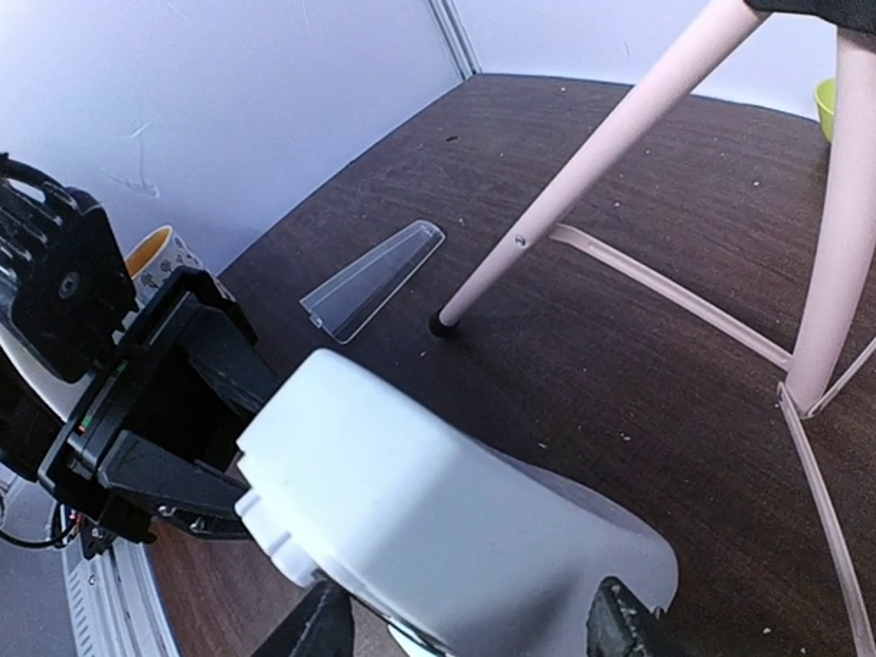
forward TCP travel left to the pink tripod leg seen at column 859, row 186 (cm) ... 4.1
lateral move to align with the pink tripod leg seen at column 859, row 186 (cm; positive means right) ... 10.3
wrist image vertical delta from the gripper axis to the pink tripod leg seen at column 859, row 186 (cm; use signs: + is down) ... -8.7
